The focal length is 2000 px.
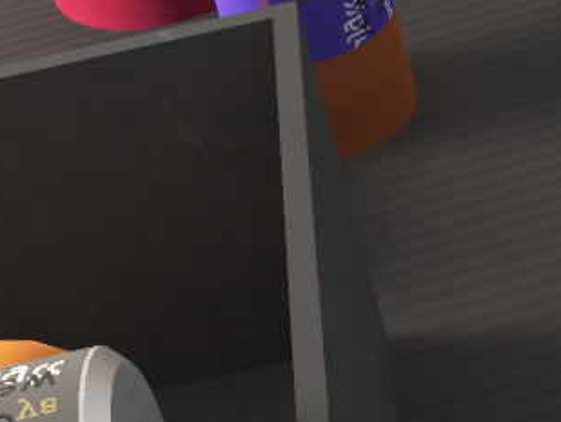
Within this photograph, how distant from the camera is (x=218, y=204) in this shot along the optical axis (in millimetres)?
577

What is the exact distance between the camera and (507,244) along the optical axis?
637 mm

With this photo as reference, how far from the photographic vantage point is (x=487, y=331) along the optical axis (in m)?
0.604

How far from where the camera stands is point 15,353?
0.472 m

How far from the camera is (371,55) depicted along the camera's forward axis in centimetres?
68.4
